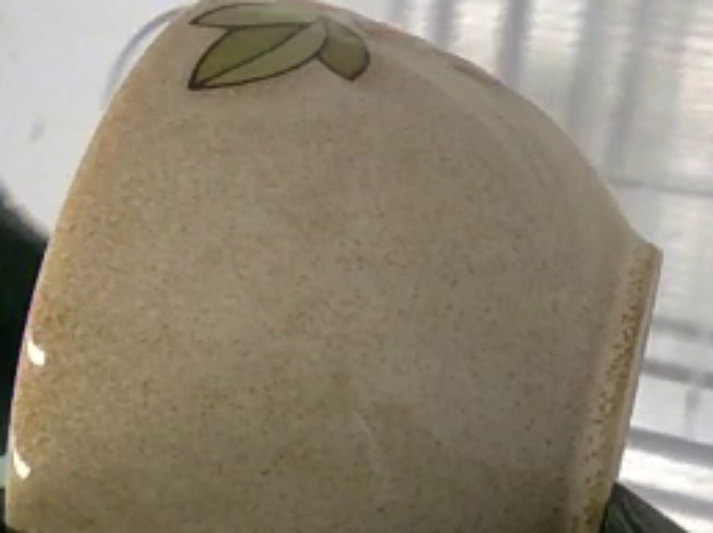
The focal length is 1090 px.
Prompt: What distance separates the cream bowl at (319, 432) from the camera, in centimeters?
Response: 11.6 cm

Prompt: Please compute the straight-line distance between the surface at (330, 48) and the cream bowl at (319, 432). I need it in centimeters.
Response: 4.8 cm

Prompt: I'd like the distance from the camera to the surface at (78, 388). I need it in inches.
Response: 4.6 in

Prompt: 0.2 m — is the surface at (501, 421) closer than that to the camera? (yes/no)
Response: yes

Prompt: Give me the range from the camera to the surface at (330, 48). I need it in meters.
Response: 0.134 m

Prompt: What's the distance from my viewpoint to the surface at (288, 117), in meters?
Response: 0.127 m

